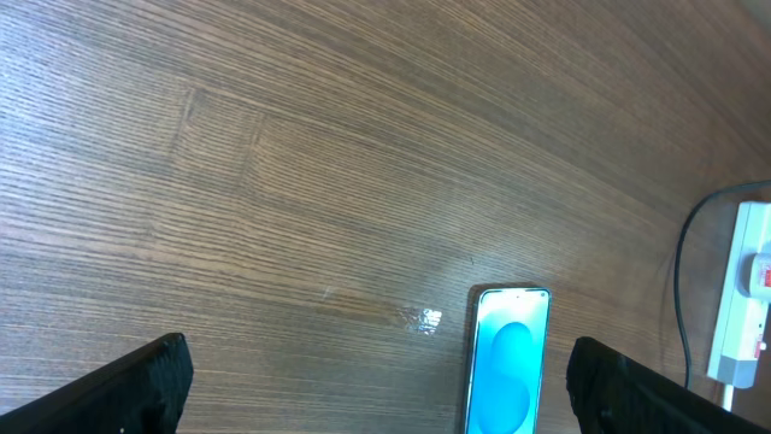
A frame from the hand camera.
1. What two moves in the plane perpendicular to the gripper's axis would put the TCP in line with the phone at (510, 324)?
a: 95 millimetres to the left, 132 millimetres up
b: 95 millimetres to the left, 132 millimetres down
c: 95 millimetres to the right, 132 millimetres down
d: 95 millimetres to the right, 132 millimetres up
c: 95 millimetres to the right, 132 millimetres down
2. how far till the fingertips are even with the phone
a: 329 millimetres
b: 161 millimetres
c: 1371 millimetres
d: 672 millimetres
b: 161 millimetres
